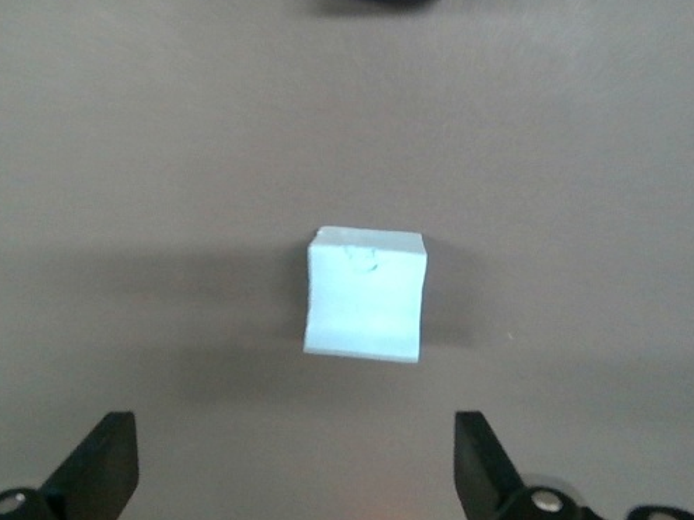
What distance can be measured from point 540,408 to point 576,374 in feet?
0.104

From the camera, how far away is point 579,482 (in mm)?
368

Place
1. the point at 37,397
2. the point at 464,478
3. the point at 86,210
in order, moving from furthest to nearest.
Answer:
the point at 37,397, the point at 86,210, the point at 464,478

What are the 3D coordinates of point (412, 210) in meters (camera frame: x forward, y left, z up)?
(0.333, -0.040, 0.030)

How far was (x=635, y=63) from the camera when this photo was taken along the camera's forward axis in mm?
307

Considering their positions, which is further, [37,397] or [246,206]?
[37,397]

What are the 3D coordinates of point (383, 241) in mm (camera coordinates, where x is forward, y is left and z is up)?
(301, -20, 10)

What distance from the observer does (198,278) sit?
0.351 metres

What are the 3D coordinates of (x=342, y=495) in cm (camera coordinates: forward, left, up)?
(38.2, 0.3, -16.3)

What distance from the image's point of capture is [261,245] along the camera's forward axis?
0.344 meters

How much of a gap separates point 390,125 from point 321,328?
0.424ft

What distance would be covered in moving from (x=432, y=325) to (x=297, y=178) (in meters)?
0.126

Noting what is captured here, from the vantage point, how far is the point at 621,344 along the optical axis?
34.5cm

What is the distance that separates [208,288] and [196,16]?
0.169m

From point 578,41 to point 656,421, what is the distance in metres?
0.240

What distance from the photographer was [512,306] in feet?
1.127

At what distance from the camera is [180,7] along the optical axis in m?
0.313

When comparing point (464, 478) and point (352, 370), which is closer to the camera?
point (464, 478)

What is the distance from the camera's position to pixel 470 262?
33.9cm

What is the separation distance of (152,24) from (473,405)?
0.313 metres

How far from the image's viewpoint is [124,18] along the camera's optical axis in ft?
1.038

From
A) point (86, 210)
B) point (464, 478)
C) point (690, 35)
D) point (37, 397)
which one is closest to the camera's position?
point (464, 478)
